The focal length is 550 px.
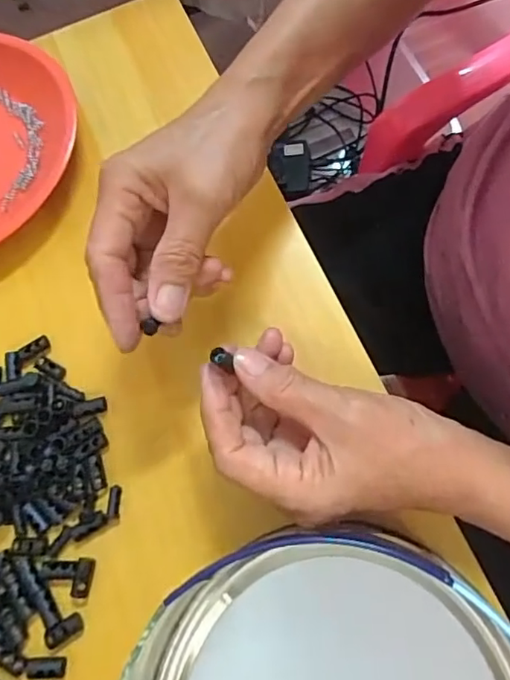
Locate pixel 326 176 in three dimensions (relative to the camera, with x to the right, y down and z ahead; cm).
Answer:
(9.4, -21.7, 69.4)

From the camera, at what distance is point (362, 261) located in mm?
497

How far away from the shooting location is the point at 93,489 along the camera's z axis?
1.110 ft

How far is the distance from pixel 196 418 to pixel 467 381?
22.8cm

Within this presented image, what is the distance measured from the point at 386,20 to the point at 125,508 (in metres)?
0.33

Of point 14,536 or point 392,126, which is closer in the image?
point 14,536

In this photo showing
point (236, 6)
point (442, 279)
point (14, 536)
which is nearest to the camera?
point (14, 536)

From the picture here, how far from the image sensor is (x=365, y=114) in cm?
70.4

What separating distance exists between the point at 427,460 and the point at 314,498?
0.183 feet

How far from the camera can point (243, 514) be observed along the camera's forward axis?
316 mm

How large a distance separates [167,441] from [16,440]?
0.289 feet

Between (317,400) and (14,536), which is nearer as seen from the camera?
(317,400)

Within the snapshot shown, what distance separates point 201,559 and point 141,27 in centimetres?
38.6

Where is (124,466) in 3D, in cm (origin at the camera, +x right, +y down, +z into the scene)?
(-7.4, 6.8, 34.1)

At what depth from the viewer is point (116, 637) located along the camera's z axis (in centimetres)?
31.9

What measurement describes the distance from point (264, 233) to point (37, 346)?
0.528 feet

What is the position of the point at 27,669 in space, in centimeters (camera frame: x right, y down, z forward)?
(-11.5, 16.2, 32.3)

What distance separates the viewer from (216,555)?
0.31 m

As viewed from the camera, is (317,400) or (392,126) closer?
(317,400)

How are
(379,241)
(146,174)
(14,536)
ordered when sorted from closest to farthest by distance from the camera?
(146,174), (14,536), (379,241)

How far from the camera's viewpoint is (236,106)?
26.9 centimetres

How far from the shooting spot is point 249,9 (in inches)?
24.12

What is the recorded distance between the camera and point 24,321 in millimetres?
367
